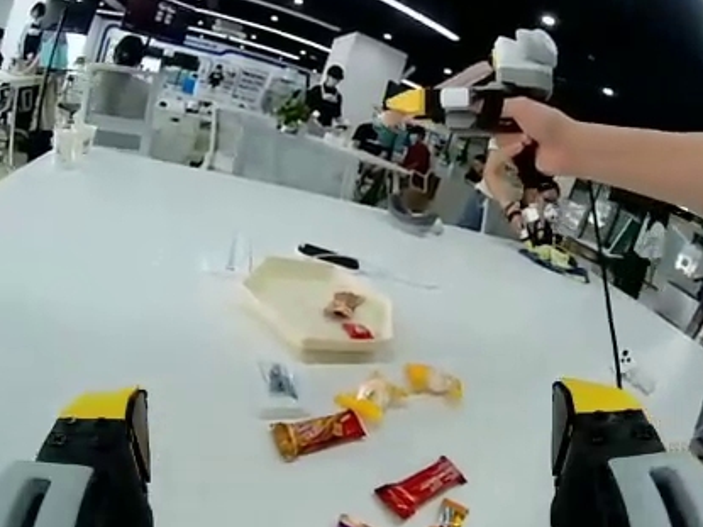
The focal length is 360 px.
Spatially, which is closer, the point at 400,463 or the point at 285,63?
the point at 400,463

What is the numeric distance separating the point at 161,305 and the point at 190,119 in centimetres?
244.2

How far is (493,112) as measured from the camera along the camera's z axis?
324mm

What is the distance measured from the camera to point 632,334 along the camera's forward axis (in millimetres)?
877

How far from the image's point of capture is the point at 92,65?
1.309 metres

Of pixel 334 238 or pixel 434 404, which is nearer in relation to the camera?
pixel 434 404

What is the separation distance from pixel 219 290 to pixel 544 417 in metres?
0.476

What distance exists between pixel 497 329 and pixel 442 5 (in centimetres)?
432.3

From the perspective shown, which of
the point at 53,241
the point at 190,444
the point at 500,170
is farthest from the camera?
the point at 500,170

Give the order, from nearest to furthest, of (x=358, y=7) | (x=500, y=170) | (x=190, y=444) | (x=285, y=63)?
(x=190, y=444) < (x=500, y=170) < (x=358, y=7) < (x=285, y=63)

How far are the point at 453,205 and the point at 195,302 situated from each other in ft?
15.214

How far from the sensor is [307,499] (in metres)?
0.233

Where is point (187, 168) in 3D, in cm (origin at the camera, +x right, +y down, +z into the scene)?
(-47.8, -26.6, 93.6)

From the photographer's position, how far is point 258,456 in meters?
0.256

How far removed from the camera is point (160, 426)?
0.790 ft

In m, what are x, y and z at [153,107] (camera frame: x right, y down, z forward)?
(-1.124, -0.850, 1.658)

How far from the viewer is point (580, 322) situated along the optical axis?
0.823 meters

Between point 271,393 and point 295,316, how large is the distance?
0.160 metres

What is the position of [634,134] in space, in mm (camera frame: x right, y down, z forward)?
(270, -111, 244)

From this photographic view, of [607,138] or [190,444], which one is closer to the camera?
[190,444]

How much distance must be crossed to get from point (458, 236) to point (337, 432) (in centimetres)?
112.1

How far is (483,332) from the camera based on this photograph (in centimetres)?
60.7

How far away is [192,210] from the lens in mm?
671
